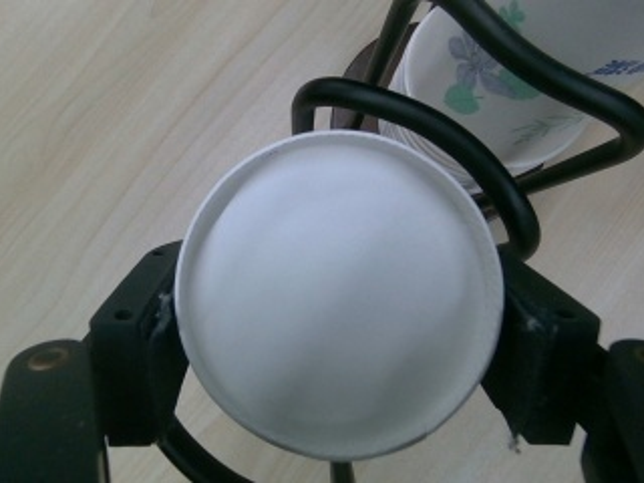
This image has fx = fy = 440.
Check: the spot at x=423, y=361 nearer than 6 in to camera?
Yep.

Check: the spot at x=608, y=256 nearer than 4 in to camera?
Nope.

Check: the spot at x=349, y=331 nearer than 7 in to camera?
Yep.

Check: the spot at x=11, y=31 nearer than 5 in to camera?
Nope.

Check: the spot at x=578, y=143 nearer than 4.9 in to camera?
Nope.

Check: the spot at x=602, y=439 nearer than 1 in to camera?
Nope.

